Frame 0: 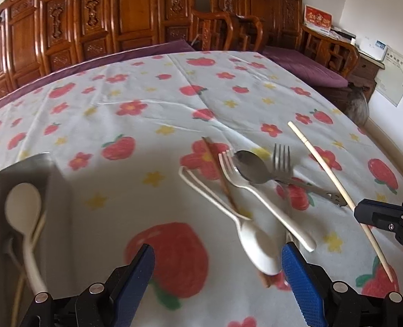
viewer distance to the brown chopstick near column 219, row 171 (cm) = 25.4
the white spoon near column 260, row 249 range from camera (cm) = 16.7
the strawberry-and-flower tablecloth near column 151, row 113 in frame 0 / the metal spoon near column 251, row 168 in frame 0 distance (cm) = 19.4
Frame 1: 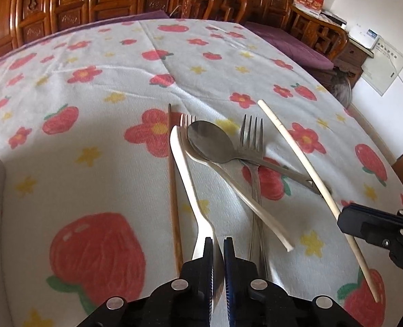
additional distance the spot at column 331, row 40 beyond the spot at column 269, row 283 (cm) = 86.2
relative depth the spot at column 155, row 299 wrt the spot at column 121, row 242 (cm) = -7.2
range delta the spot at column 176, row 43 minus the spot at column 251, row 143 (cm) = 15.5
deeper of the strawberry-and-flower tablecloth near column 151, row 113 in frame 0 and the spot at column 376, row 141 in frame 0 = spot at column 376, row 141 in frame 0
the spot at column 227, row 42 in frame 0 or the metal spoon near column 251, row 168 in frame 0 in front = metal spoon near column 251, row 168 in frame 0
